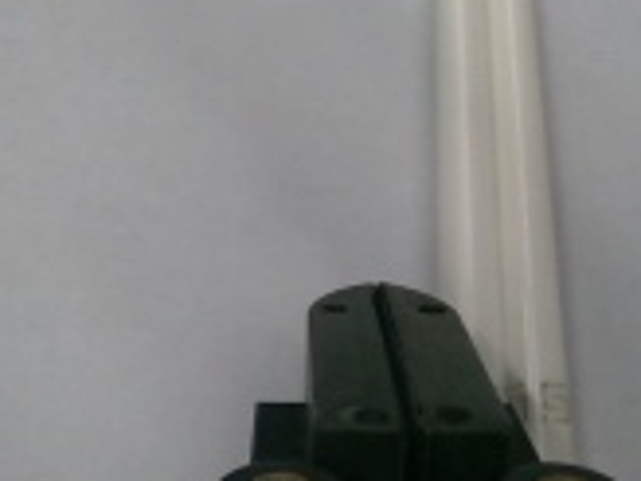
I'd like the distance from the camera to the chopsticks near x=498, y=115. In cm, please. It's roughly 12.5 cm from the lens.
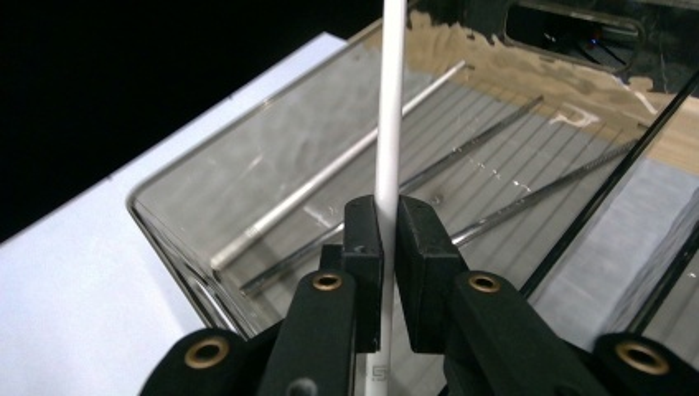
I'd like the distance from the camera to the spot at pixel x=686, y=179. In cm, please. It's roughly 19.7 cm from the lens.
